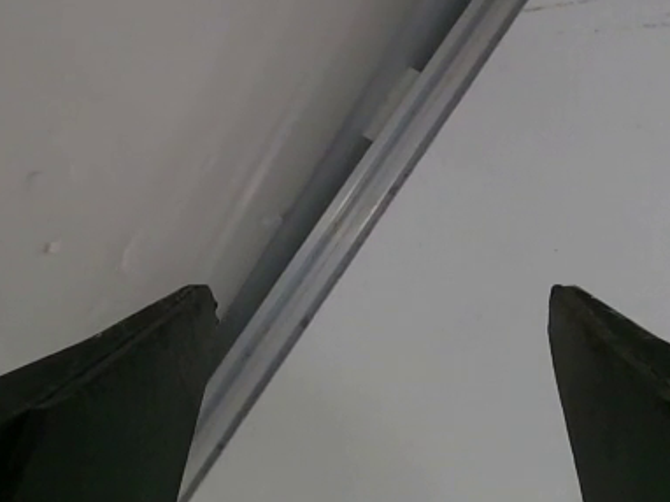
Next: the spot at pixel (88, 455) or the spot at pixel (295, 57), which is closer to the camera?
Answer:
When the spot at pixel (88, 455) and the spot at pixel (295, 57) are compared by distance to the camera, the closer is the spot at pixel (88, 455).
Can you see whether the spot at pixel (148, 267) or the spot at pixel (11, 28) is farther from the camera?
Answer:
Between the spot at pixel (148, 267) and the spot at pixel (11, 28), the object deeper in the scene is the spot at pixel (148, 267).
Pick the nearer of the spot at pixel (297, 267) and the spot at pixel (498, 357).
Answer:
Of the spot at pixel (498, 357) and the spot at pixel (297, 267), the one nearer the lens is the spot at pixel (498, 357).
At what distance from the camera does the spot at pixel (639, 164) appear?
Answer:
The spot at pixel (639, 164) appears at a camera distance of 45.7 cm.
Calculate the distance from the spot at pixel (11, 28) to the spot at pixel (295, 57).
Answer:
A straight line from the spot at pixel (11, 28) to the spot at pixel (295, 57) would be 22.0 cm long.
